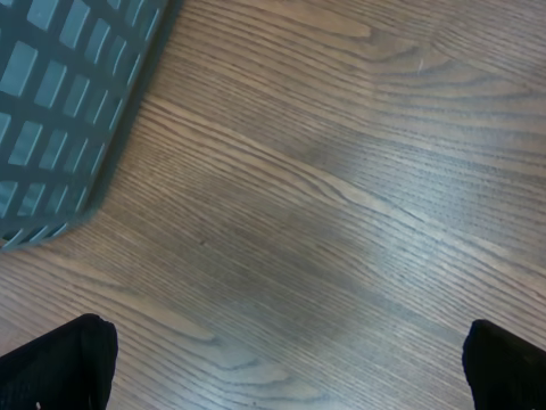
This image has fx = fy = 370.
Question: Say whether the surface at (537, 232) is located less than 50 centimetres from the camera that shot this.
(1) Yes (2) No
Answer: (1) Yes

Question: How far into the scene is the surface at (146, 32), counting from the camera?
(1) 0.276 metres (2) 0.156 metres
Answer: (1) 0.276 metres

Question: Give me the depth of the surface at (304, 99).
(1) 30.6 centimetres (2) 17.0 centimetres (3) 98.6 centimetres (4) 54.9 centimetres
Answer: (1) 30.6 centimetres

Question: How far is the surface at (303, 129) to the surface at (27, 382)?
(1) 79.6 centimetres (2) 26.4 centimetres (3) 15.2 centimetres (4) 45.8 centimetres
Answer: (2) 26.4 centimetres

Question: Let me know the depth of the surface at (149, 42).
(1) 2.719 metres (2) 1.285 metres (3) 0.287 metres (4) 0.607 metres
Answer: (3) 0.287 metres

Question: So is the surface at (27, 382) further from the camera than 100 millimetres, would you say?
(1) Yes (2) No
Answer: (2) No

